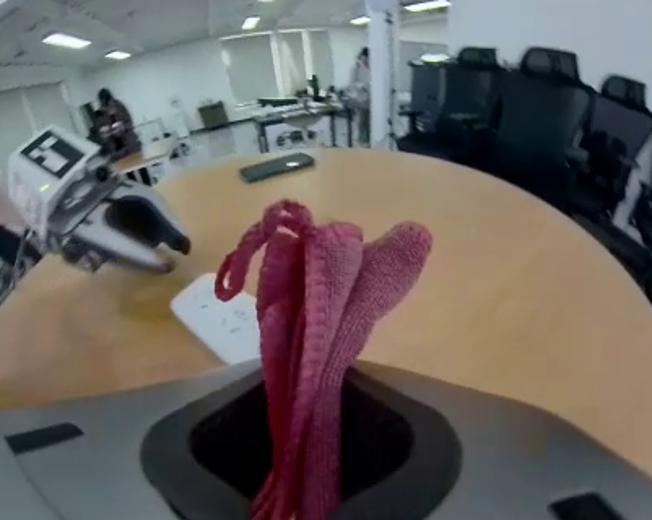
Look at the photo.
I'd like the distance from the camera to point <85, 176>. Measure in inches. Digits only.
7.1
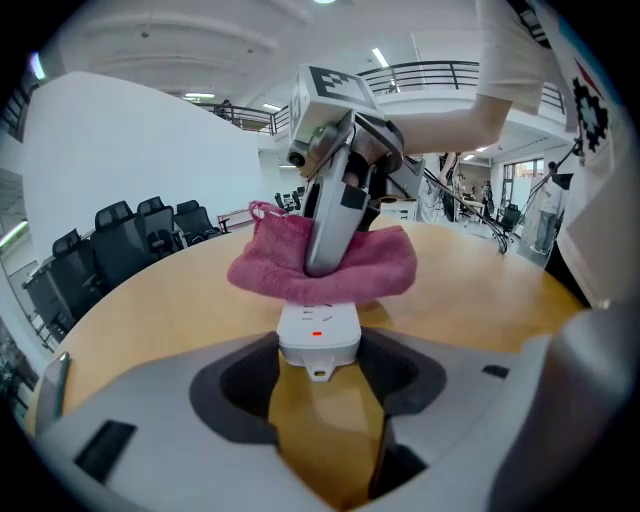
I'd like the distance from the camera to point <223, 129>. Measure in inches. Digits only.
81.6
